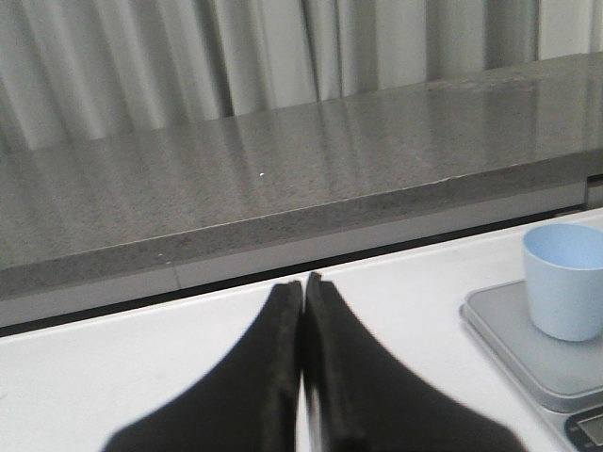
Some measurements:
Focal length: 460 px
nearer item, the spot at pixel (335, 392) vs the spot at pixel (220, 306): the spot at pixel (335, 392)
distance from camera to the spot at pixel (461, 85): 109 cm
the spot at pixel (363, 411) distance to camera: 6 cm
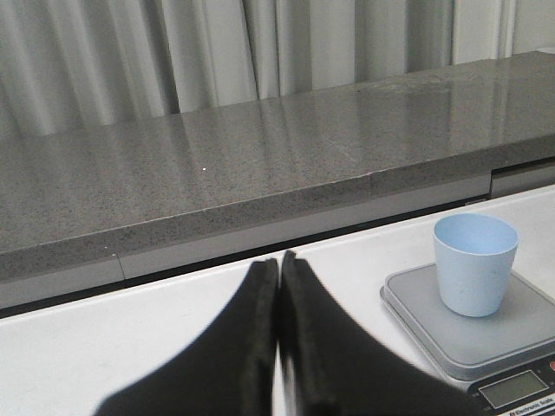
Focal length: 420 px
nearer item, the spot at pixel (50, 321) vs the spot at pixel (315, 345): the spot at pixel (315, 345)
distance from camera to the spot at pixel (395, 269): 57 cm
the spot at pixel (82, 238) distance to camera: 56 cm
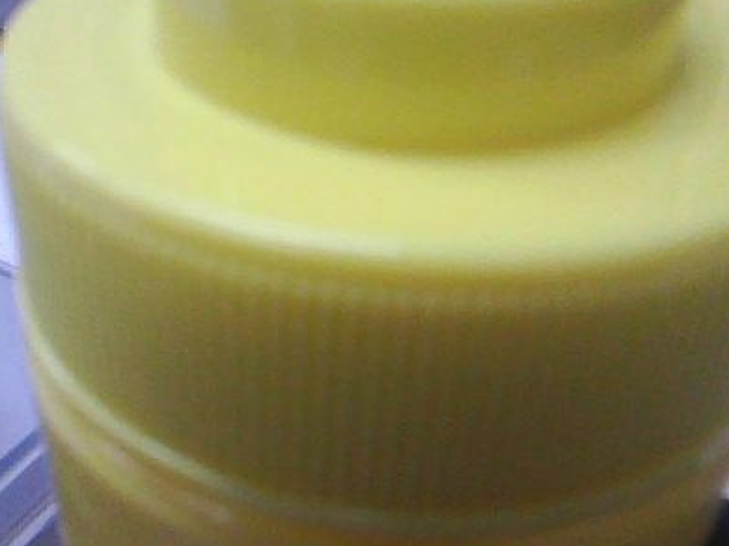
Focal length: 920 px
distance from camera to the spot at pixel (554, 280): 6 cm
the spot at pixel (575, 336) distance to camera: 6 cm
